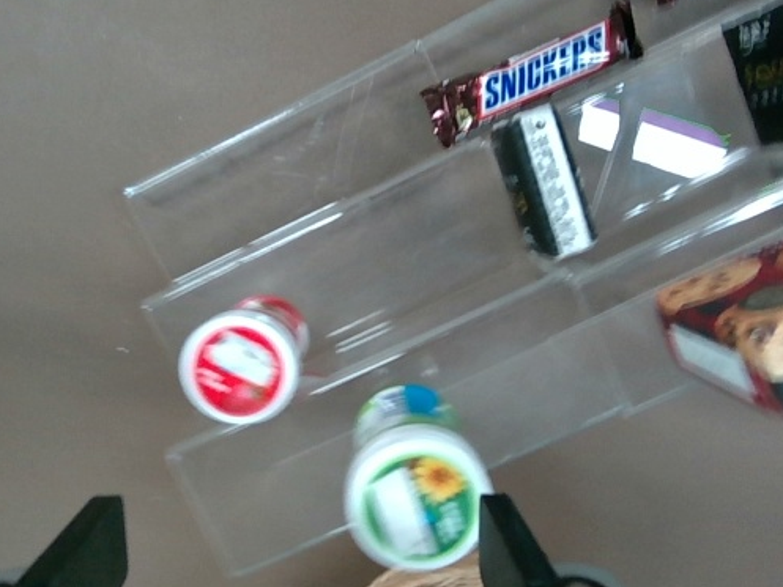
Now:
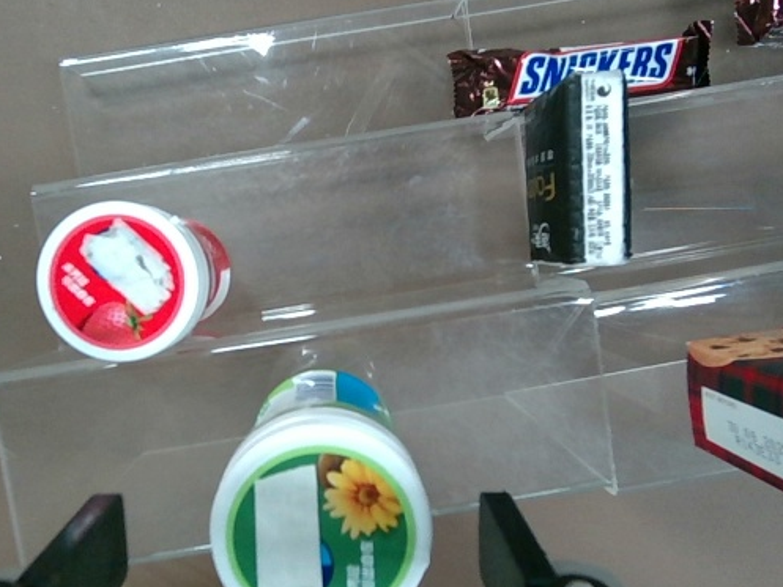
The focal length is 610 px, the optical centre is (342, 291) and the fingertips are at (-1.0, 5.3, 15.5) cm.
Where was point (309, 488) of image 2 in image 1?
[406, 481]
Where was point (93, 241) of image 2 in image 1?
[214, 349]
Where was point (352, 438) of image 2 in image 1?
[424, 444]
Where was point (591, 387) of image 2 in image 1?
[591, 344]
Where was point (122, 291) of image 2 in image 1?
[242, 376]
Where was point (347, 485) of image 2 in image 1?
[428, 472]
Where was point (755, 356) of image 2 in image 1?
[696, 297]
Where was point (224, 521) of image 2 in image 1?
[358, 513]
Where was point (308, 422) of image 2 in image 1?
[394, 441]
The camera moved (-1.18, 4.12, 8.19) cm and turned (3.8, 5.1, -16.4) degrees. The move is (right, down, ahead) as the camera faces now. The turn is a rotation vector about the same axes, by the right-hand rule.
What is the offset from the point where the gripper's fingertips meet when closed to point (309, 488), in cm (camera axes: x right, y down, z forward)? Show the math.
Match in image 1: (406, 481)
Lens distortion: small
Corrected for the turn = (406, 481) rotated by (-3.8, -5.1, 16.4) degrees = (290, 528)
Disparity in y = 528 - 488 = 40 px
Pixels from centre = 528 - 291 = 237 px
Depth = (focal length * move down - pixels from centre * move ahead) / disparity = (610 * 4.12 - 237 * 8.19) / 40 = (2513.2 - 1941.03) / 40 = 572.17 / 40 = 14.3 cm
Right of the camera = (x - centre x) * depth / focal length = (309 - 342) * 14.3 / 610 = -0.8 cm
Down from the camera = (y - centre y) * depth / focal length = (488 - 291) * 14.3 / 610 = 4.6 cm
Offset = (right, down, depth) - fingertips = (-0.8, 4.6, 14.3) - (-1.0, 5.3, 15.5) = (0.2, -0.7, -1.2) cm
Between the fingers? yes
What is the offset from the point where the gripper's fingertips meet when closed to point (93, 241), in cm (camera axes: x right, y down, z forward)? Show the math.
Match in image 1: (214, 349)
Lens distortion: small
Corrected for the turn = (214, 349) rotated by (-3.8, -5.1, 16.4) degrees = (138, 344)
Disparity in y = 344 - 241 = 103 px
Pixels from centre = 344 - 291 = 53 px
Depth = (focal length * move down - pixels from centre * move ahead) / disparity = (610 * 4.12 - 53 * 8.19) / 103 = (2513.2 - 434.07) / 103 = 2079.13 / 103 = 20.2 cm
Right of the camera = (x - centre x) * depth / focal length = (93 - 342) * 20.2 / 610 = -8.2 cm
Down from the camera = (y - centre y) * depth / focal length = (241 - 291) * 20.2 / 610 = -1.7 cm
Offset = (right, down, depth) - fingertips = (-8.2, -1.7, 20.2) - (-1.0, 5.3, 15.5) = (-7.2, -7.0, 4.7) cm
Between the fingers? no
